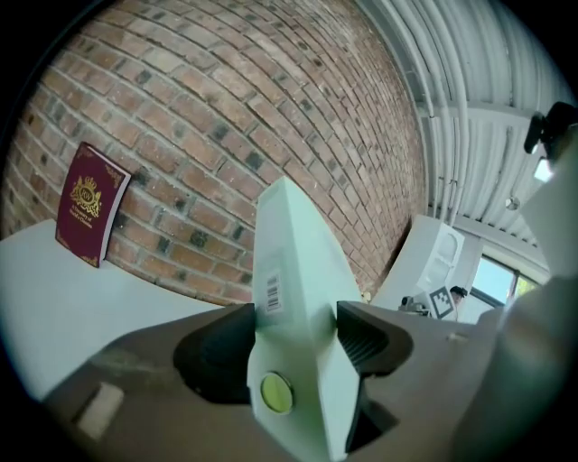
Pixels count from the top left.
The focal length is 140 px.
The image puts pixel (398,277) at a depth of 0.933 metres.
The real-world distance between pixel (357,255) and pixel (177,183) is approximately 0.803 metres.
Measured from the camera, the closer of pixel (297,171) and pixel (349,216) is pixel (297,171).
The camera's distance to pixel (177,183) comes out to 0.233 metres.
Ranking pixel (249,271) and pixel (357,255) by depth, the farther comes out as pixel (357,255).
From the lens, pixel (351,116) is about 0.394 metres away.
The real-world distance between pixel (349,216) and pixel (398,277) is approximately 0.864 metres.
